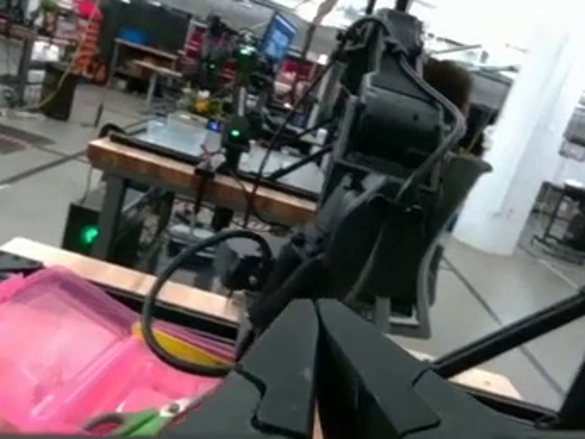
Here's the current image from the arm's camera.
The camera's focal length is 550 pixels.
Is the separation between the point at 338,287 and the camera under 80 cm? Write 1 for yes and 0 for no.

1

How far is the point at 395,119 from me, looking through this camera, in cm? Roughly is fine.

46 cm, roughly.

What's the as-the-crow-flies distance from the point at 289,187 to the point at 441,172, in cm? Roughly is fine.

That's roughly 133 cm.

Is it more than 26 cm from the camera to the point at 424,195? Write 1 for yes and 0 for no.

1

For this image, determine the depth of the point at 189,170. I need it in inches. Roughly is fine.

About 65 in.

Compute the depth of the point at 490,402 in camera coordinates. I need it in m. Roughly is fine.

Roughly 0.71 m from the viewpoint.

